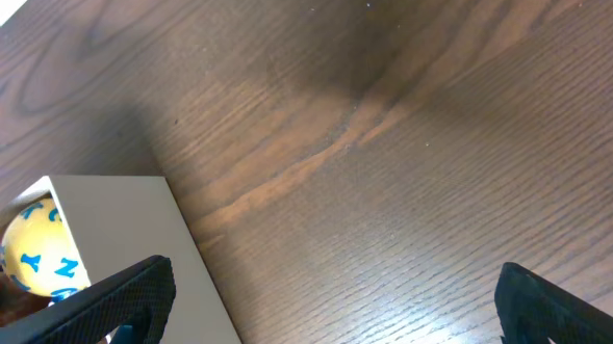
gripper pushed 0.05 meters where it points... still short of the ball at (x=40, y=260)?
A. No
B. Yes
B
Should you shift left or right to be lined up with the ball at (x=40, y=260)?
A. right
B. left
B
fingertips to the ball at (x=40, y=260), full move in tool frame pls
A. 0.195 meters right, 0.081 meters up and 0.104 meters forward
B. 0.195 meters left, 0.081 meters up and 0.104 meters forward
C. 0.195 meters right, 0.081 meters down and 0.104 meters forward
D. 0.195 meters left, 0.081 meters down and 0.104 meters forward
D
